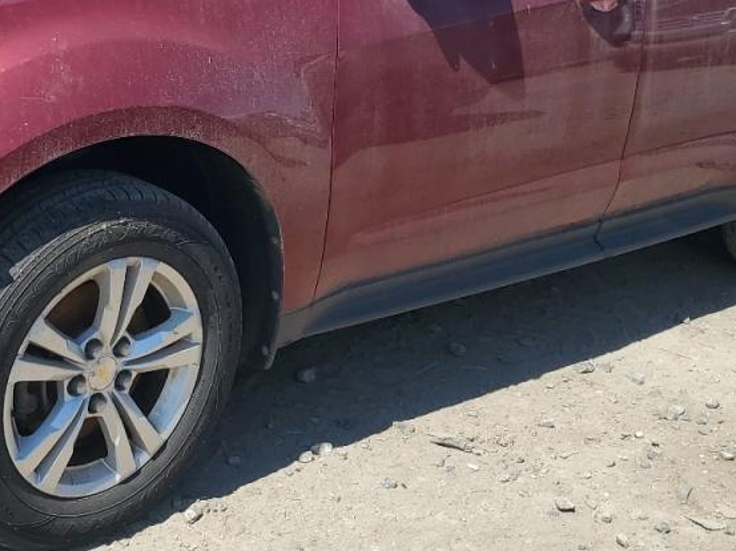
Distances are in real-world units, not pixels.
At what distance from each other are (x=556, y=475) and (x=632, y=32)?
1.25 metres

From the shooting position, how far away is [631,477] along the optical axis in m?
3.78

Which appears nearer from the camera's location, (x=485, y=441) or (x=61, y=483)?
(x=61, y=483)

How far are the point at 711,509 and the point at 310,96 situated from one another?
157 centimetres

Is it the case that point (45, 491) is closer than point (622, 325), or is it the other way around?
point (45, 491)

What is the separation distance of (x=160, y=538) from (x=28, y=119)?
1.11 m

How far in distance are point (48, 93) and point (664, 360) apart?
2.64 meters

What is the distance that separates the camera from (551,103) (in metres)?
3.66

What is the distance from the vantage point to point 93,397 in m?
2.89

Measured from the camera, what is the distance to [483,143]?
351cm

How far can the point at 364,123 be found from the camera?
3.18m

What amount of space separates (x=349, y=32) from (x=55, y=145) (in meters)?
0.84

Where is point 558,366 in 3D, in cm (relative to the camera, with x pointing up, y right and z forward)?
(-28, 59, 437)

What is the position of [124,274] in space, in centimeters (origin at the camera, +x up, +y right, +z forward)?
(0, -52, 282)

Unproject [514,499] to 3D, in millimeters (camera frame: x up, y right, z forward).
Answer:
(-569, 365, 3557)

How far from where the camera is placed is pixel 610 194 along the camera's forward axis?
4.06 m

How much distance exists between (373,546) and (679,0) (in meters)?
1.85

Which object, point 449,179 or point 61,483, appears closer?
point 61,483

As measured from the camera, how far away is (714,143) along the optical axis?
4358 mm

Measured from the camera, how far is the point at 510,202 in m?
3.72

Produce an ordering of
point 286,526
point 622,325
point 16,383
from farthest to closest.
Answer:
point 622,325
point 286,526
point 16,383

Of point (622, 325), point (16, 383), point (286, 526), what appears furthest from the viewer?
point (622, 325)

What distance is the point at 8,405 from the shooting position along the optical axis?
2.69m
